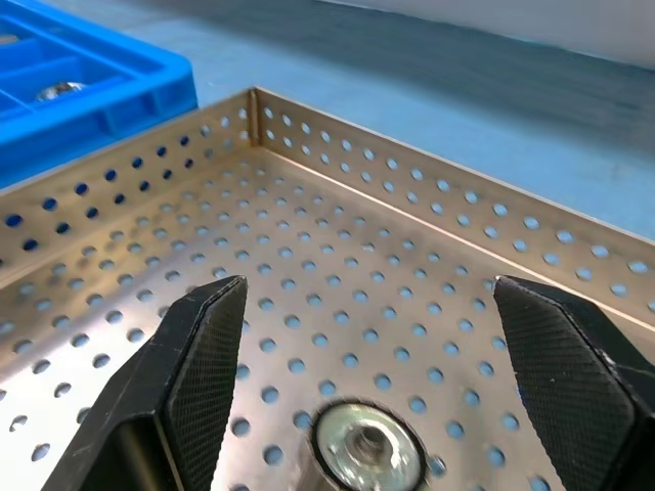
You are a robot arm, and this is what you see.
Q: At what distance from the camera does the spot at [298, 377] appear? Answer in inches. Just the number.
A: 6.2
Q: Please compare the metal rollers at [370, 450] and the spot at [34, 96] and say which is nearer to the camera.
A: metal rollers at [370, 450]
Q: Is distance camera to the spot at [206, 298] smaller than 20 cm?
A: Yes
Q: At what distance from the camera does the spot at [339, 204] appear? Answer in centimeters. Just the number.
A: 23.6
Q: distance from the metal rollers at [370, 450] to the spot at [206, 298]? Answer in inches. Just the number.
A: 2.6
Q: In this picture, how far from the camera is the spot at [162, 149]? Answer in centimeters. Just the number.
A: 21.9
